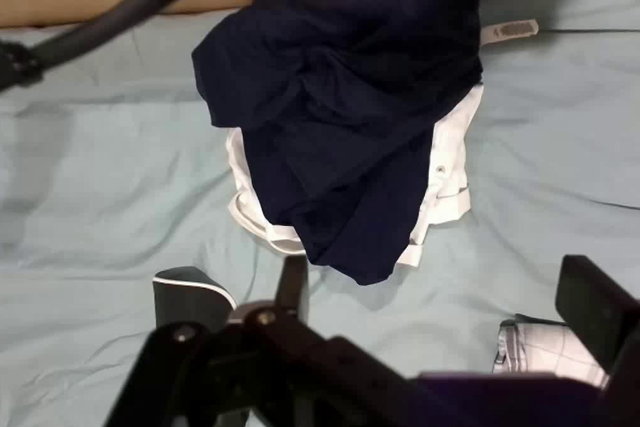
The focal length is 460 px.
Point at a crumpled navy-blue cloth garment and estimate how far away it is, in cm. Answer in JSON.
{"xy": [347, 146], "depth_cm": 43.8}
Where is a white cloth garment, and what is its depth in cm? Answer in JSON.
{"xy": [448, 167], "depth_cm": 49.5}
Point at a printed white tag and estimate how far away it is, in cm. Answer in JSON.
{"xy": [511, 31], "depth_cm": 47.4}
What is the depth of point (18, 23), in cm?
57.2
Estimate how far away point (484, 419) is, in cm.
8.4
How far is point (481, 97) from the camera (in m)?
0.490
